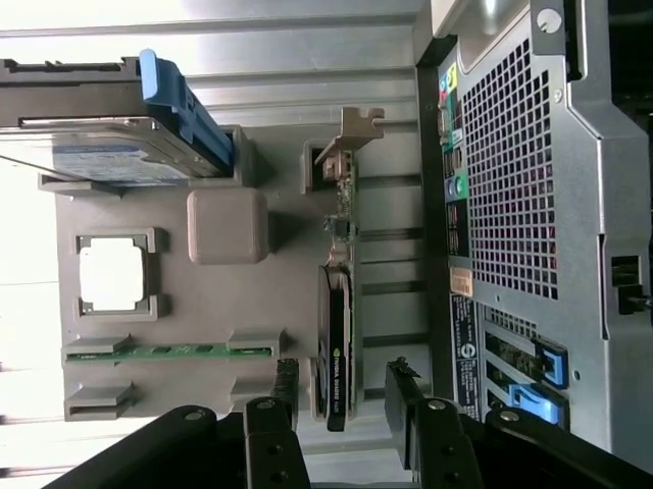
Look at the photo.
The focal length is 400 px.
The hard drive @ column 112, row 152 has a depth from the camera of 18 centimetres.
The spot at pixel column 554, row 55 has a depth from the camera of 14 centimetres.
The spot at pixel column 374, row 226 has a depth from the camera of 30 centimetres.
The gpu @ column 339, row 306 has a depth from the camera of 22 centimetres.
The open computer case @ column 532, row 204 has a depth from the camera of 17 centimetres.
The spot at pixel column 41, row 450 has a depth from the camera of 30 centimetres.
